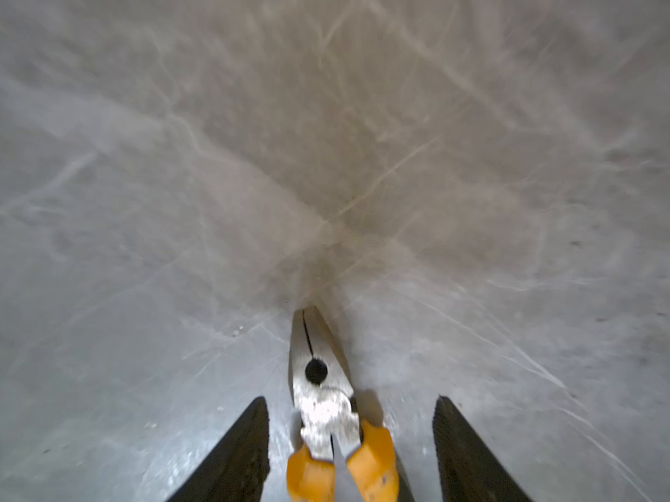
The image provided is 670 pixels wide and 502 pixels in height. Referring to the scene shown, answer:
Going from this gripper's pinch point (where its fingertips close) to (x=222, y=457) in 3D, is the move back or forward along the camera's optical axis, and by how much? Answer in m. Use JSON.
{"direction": "back", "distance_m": 0.025}

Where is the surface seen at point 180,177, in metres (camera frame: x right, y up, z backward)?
(-0.057, 0.025, -0.107)

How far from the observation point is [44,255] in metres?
0.107

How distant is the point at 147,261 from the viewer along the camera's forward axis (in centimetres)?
11.0

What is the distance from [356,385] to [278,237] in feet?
0.231

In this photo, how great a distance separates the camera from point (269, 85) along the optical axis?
0.347ft

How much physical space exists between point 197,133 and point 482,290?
13.1cm

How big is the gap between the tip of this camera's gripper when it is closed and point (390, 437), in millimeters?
40

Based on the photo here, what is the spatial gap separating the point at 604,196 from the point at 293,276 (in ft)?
0.474

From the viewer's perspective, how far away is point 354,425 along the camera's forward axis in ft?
0.367

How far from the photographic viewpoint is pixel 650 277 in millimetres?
134

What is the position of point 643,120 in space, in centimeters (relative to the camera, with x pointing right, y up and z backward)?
(13.9, 5.5, -12.2)

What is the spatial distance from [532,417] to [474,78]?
15.2 centimetres

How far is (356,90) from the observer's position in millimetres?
109

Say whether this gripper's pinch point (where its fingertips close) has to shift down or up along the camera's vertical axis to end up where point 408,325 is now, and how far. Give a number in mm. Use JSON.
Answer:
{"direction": "up", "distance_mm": 20}

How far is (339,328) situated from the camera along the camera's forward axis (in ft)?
0.399

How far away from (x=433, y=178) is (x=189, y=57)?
0.100 metres

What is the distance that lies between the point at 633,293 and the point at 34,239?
0.846ft

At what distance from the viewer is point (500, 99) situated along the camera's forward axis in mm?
114

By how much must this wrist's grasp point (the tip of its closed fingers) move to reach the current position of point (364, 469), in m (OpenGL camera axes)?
(0.007, -0.030, -0.017)

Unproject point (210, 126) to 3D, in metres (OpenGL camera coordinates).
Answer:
(-0.045, 0.043, -0.106)

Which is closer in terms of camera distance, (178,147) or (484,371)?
(178,147)

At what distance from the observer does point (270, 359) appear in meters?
0.120

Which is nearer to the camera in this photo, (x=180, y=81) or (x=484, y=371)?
(x=180, y=81)
